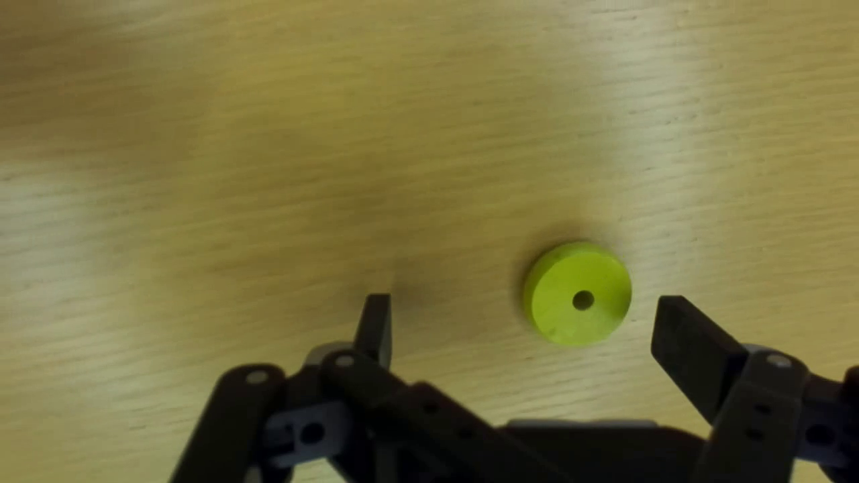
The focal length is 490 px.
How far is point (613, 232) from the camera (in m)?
0.173
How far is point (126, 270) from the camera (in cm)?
15.7
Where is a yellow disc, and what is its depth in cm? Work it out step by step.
Position in the image: (577, 282)
Opposite edges: (524, 293), (631, 293)
Span in pixels = 631 − 524 = 107 px
Actual span ≈ 3.7 cm
Distance from the camera = focal length × actual span ÷ span in pixels = 490 × 3.7 ÷ 107 = 16.9 cm
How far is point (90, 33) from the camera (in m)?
0.136
